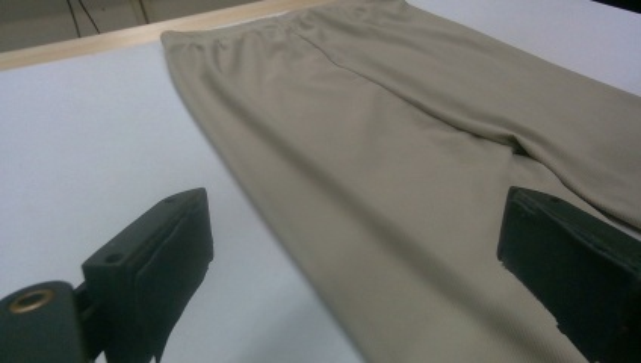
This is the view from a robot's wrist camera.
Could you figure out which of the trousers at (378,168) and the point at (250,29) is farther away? The point at (250,29) is the farther one.
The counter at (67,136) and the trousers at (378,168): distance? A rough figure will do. I'd say 21 cm.
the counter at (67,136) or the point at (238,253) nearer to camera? the point at (238,253)
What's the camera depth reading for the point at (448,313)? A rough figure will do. 15 cm from the camera.
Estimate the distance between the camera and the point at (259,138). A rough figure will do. 23 cm or so.
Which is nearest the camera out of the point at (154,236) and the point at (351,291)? The point at (154,236), it seems.
